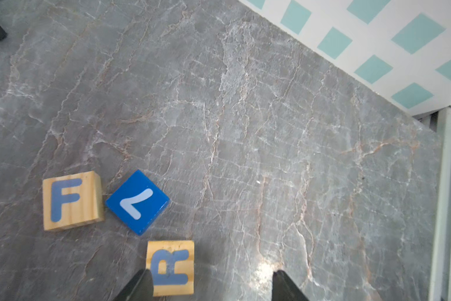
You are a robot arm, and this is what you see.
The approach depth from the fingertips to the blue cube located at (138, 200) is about 4.5 centimetres.
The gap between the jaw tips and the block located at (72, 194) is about 9.8 centimetres.
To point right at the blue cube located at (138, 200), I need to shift 4.7 centimetres to the left and 1.3 centimetres up.
